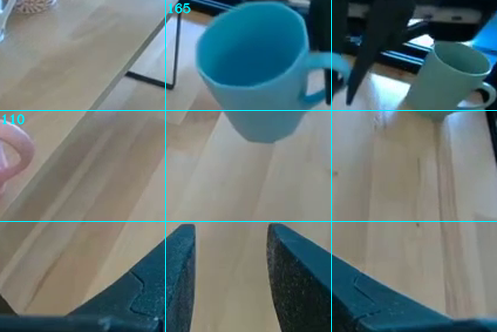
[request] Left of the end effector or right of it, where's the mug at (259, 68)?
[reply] Right
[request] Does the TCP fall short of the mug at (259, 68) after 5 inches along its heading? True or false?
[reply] True
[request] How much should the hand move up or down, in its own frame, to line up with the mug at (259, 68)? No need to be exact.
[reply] Up 1 inch
